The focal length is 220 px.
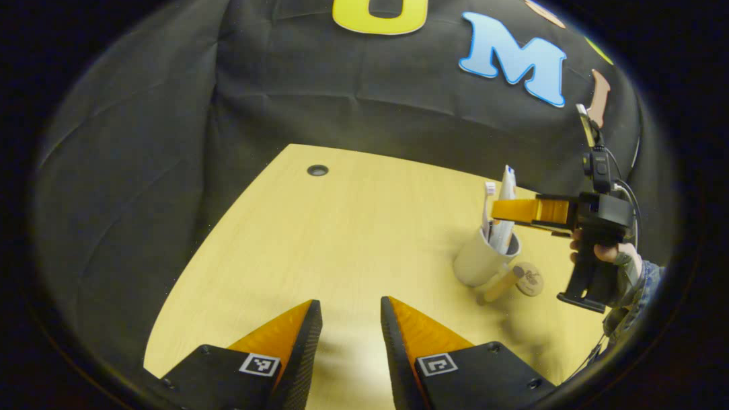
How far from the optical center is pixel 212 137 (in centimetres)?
71.5

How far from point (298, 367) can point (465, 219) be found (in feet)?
1.71

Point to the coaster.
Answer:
(527,279)

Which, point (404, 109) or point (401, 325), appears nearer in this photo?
point (401, 325)

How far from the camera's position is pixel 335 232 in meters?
0.41

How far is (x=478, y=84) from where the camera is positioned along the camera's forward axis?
51.1 cm

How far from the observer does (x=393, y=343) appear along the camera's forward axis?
8.8 centimetres

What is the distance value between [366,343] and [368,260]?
0.17 m

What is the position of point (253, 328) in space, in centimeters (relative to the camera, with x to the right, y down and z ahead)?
(-15.8, 20.5, 23.4)

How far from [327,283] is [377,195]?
286 mm

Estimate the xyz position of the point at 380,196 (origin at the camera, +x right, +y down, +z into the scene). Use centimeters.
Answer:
(3.9, -2.4, 53.1)

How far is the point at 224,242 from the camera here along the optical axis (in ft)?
1.15

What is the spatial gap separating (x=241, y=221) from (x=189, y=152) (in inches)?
21.25

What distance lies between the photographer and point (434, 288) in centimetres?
33.3

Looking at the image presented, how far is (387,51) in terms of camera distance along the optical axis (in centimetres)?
49.7

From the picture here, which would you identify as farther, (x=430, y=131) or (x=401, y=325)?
(x=430, y=131)

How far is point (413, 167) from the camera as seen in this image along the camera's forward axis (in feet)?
2.26

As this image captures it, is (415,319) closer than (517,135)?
Yes

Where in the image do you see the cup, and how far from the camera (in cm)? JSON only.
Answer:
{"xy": [480, 261], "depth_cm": 30.7}
